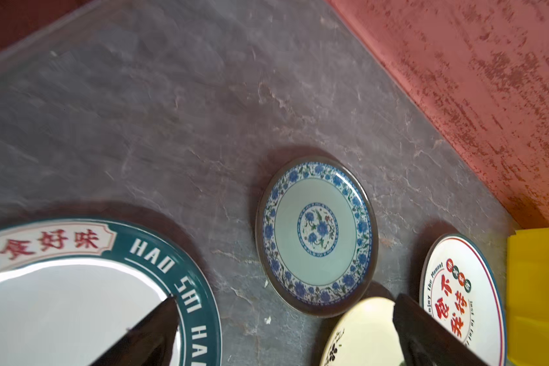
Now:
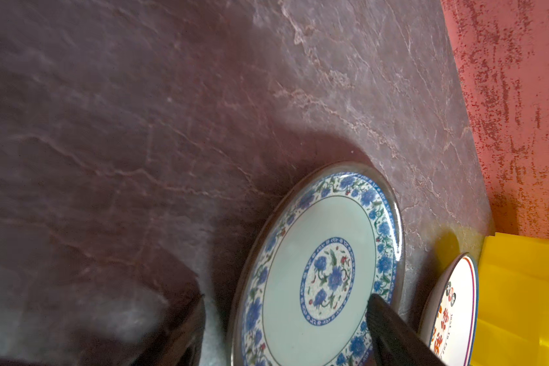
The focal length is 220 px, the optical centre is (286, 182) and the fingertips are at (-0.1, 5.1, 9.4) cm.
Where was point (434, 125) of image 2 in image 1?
[397, 139]
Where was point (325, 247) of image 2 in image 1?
[311, 207]
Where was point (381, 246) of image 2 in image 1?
[357, 214]
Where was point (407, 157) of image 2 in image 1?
[373, 160]
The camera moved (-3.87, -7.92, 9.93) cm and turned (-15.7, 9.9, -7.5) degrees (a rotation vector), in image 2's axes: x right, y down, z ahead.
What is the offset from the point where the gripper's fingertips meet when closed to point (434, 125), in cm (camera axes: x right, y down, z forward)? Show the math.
In image 1: (397, 139)
Lens distortion: small
Corrected for the turn = (397, 139) rotated by (15.7, -9.9, 7.5) degrees = (368, 90)
Shift in x = 368 - 434 = -66 px
Pixels from centre = 368 - 286 = 82 px
Depth = (focal length * move right - pixels from centre * move ahead) / shift = (220 * (-3.87) - 82 * 9.93) / (-66) = (-851.4 - 814.26) / (-66) = -1665.66 / (-66) = 25.2 cm
Right of the camera ≈ 17.0 cm
Down from the camera ≈ -6.1 cm
From the fingertips = (right, down, depth) - fingertips = (17.0, -6.1, 25.2) - (-0.1, 5.1, 9.4) = (17.1, -11.2, 15.8) cm
Would the fingertips close on that exact spot? no
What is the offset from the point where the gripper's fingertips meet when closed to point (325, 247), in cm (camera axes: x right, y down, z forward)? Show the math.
In image 1: (311, 207)
Lens distortion: small
Corrected for the turn = (311, 207) rotated by (15.7, -9.9, 7.5) degrees = (273, 147)
Shift in y = 147 - 247 = -100 px
Pixels from centre = 147 - 182 = -35 px
Depth = (focal length * move down - pixels from centre * move ahead) / shift = (220 * (-7.92) - (-35) * 9.93) / (-100) = (-1742.4 - (-347.55)) / (-100) = -1394.85 / (-100) = 13.9 cm
Right of the camera ≈ 2.5 cm
Down from the camera ≈ 3.8 cm
From the fingertips = (right, down, depth) - fingertips = (2.5, 3.8, 13.9) - (-0.1, 5.1, 9.4) = (2.6, -1.3, 4.5) cm
Would the fingertips close on that exact spot? no
